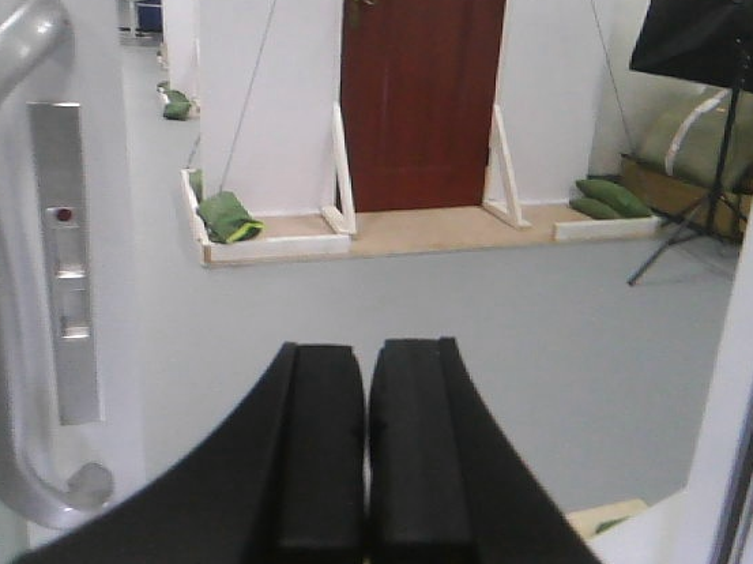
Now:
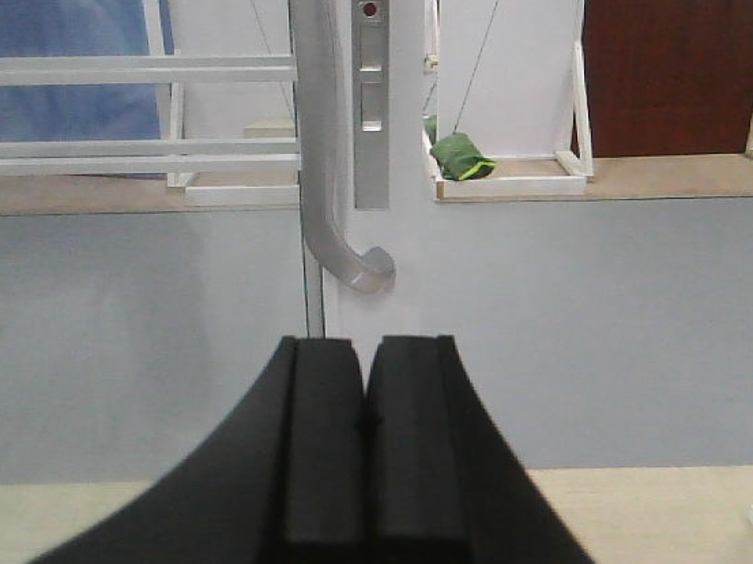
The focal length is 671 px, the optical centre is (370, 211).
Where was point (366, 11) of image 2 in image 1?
[60, 217]
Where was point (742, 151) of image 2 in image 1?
[479, 204]
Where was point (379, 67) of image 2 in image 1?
[81, 272]
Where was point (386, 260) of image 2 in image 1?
[101, 478]
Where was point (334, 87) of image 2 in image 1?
[23, 299]
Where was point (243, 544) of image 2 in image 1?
on the gripper
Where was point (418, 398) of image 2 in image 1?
on the gripper
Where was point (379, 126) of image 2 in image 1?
[84, 332]
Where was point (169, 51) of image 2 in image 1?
out of view
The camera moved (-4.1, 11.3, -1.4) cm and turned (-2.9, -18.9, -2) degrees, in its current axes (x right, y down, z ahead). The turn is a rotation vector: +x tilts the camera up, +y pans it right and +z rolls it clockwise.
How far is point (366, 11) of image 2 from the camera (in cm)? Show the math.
In image 1: (60, 217)
Lens distortion: small
Without the rotation = (60, 217) rotated by (2.9, 18.9, 2) degrees = (301, 177)
Shift in y = 177 - 11 = 166 px
Pixels from centre = 177 - 211 = -34 px
Depth = (focal length × move down - pixels from centre × move ahead) / shift = (671 × 11.3 - (-34) × (-1.4)) / 166 = (7582.3 - 47.6) / 166 = 7534.7 / 166 = 45.4 cm
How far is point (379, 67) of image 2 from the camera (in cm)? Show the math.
In image 1: (81, 272)
Lens distortion: small
Without the rotation = (81, 272) rotated by (2.9, 18.9, 2) degrees = (318, 229)
Shift in y = 229 - 67 = 162 px
Pixels from centre = 229 - 211 = 18 px
Depth = (focal length × move down - pixels from centre × move ahead) / shift = (671 × 11.3 - 18 × (-1.4)) / 162 = (7582.3 - (-25.2)) / 162 = 7607.5 / 162 = 47.0 cm
